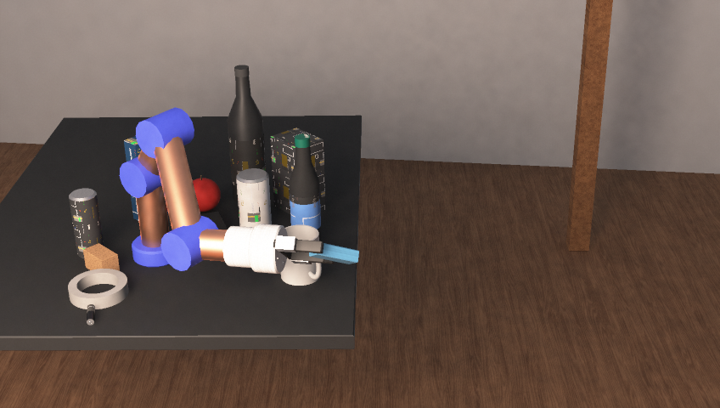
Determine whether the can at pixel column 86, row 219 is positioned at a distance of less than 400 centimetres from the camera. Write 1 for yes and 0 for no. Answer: 1
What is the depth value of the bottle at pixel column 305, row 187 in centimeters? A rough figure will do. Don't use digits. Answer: One hundred ninety-nine centimetres
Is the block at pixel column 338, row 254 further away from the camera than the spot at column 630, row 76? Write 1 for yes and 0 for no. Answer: 0
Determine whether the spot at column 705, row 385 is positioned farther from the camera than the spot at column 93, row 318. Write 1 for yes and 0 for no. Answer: 1
